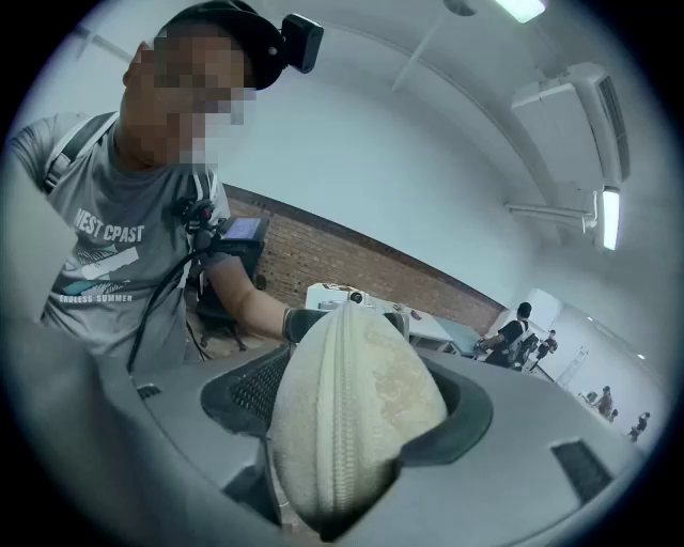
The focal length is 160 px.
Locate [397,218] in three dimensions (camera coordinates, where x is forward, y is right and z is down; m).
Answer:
(1.863, 0.671, -0.636)

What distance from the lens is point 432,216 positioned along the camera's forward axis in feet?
6.172

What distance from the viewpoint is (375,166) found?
5.355 feet

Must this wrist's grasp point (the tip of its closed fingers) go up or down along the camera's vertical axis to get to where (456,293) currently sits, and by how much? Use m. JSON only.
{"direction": "down", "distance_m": 0.357}

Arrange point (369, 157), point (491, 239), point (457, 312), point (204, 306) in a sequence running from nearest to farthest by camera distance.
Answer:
point (204, 306), point (369, 157), point (491, 239), point (457, 312)

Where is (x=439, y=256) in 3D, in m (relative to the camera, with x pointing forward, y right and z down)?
(2.095, 1.399, -0.190)

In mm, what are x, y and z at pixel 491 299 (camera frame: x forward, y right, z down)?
(2689, 3196, 635)

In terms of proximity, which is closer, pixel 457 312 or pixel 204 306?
pixel 204 306

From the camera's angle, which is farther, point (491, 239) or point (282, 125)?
point (491, 239)

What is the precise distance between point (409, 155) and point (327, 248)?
1.533m

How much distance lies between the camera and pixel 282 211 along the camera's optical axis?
176.7 centimetres

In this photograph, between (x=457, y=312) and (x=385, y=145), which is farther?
(x=457, y=312)

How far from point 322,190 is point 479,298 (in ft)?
11.280

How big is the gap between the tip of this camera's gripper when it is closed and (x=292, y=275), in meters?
2.055

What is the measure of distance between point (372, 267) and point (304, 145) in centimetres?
170.8

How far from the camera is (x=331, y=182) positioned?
5.460 feet

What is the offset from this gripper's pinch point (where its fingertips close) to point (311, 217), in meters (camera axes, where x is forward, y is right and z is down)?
(1.726, -0.358, -0.680)

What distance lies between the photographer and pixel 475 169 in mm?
1666

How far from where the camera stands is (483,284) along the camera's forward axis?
2372 millimetres

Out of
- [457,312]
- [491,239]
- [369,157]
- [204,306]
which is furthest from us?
[457,312]

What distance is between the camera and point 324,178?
5.399 ft

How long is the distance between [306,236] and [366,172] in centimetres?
103.0

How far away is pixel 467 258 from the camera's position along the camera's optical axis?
84.54 inches

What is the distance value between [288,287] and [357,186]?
5.111ft

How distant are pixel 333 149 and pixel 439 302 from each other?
9.136ft

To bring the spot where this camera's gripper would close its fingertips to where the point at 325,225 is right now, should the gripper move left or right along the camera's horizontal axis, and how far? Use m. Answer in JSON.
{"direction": "left", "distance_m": 0.196}

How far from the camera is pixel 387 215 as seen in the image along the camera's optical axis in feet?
6.046
